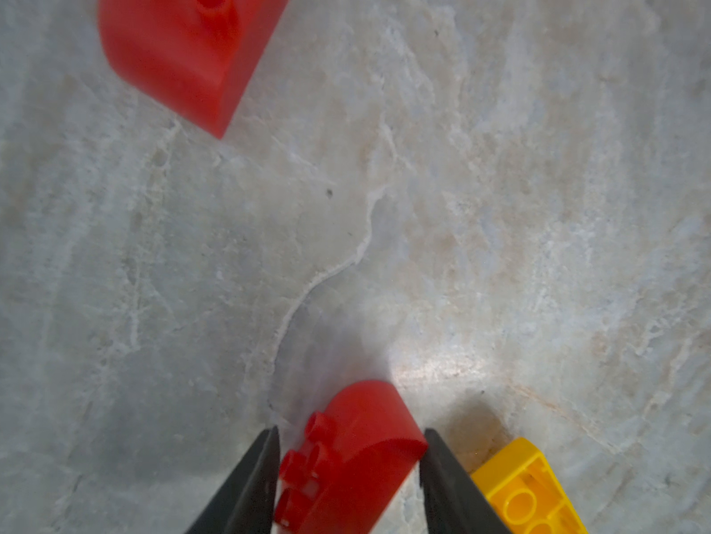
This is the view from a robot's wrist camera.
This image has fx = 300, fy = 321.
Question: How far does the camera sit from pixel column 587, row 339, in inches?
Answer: 5.1

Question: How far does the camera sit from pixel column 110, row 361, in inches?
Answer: 3.8

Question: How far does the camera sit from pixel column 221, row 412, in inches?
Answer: 4.1

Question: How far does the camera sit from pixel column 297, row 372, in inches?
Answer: 4.2

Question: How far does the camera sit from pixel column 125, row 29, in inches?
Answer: 2.9

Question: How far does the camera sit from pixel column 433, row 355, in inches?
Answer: 4.6

